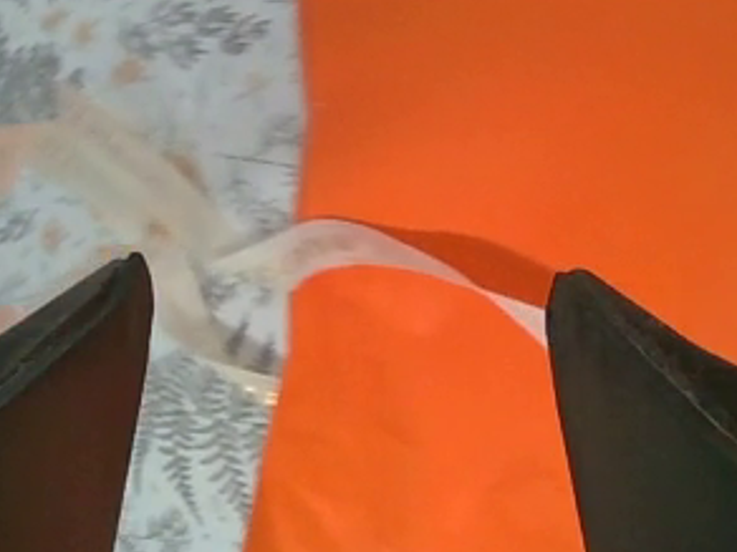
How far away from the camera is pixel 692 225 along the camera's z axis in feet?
1.107

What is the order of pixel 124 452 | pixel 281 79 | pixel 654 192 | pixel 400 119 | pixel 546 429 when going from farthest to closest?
pixel 281 79, pixel 400 119, pixel 546 429, pixel 654 192, pixel 124 452

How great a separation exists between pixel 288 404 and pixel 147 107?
197mm

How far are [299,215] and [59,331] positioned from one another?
12.25 inches

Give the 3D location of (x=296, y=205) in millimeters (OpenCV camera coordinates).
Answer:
(-31, -31, 424)

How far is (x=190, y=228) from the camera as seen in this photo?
1.647 feet

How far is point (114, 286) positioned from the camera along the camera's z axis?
132mm

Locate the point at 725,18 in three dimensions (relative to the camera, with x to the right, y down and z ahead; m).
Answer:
(0.122, -0.088, 0.330)

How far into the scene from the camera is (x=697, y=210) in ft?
1.103

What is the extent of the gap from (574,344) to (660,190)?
8.86 inches

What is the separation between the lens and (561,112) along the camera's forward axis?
0.361m

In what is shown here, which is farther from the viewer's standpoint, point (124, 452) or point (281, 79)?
point (281, 79)

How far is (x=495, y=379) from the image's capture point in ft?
1.241

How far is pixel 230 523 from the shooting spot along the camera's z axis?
477 mm

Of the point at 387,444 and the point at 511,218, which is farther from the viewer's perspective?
the point at 387,444

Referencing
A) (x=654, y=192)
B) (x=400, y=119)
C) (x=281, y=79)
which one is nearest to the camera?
(x=654, y=192)

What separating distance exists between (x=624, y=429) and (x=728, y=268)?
0.791 feet

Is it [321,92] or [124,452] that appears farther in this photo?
[321,92]

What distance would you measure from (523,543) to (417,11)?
0.670 ft

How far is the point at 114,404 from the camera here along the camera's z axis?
130 mm

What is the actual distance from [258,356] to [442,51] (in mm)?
175

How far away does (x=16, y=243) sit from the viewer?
0.573 m

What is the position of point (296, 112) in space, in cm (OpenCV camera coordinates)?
(-3.4, -7.9, 47.1)
